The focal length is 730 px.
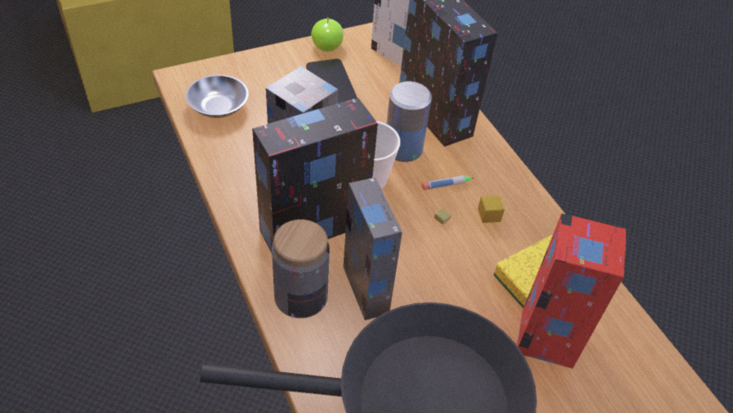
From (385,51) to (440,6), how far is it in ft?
0.85

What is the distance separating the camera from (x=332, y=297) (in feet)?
3.33

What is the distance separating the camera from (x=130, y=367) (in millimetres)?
1952

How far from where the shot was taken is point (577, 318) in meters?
0.89

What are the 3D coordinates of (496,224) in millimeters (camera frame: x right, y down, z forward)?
(202, 27, 1125)

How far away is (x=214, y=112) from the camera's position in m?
1.25

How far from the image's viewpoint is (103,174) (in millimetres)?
2406

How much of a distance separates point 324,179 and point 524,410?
39.0cm

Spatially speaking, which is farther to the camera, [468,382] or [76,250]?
[76,250]

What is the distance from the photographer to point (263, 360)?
1.99 metres

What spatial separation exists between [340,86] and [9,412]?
4.125 ft

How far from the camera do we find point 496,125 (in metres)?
2.69

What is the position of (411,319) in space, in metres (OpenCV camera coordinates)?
(0.060, 0.151, 0.968)

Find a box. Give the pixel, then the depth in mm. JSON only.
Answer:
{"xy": [448, 63], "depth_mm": 1130}

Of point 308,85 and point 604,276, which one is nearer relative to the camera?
point 604,276

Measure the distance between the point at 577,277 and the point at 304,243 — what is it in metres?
0.33

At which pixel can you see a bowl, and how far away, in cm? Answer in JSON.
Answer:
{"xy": [217, 95], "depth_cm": 127.6}

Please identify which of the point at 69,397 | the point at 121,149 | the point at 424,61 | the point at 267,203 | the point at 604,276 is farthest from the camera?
the point at 121,149

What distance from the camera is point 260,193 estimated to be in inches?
39.45

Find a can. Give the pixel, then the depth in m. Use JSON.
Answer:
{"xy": [409, 118], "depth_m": 1.124}
